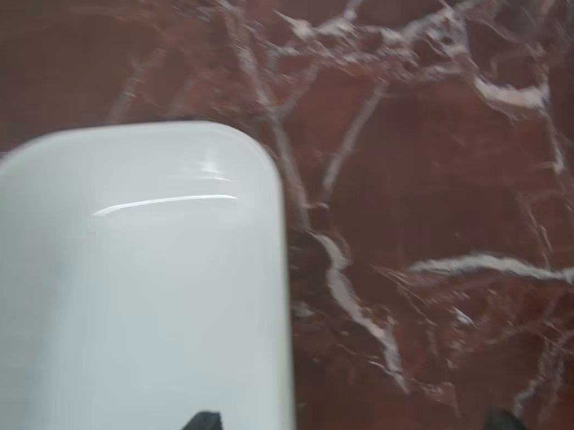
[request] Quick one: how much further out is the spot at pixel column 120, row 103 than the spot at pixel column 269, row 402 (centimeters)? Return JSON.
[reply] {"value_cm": 10.7}
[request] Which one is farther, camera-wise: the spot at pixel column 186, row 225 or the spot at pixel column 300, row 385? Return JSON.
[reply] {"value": "spot at pixel column 186, row 225"}
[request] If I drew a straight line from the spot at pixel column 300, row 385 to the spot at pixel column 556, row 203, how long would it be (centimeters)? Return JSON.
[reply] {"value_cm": 22.5}
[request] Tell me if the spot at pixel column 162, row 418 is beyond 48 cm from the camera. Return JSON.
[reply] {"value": false}
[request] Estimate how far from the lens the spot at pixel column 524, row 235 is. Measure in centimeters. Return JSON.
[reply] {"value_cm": 24.8}
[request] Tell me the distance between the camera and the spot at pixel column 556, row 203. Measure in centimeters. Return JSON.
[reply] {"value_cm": 25.4}
